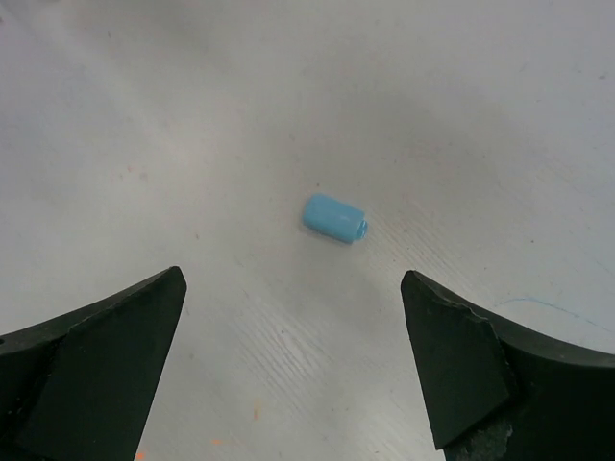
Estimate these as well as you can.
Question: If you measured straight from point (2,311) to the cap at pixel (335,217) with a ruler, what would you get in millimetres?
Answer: 285 millimeters.

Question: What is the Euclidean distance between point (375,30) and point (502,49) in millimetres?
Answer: 93 millimeters.

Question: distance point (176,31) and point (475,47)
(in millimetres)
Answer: 235 millimeters.

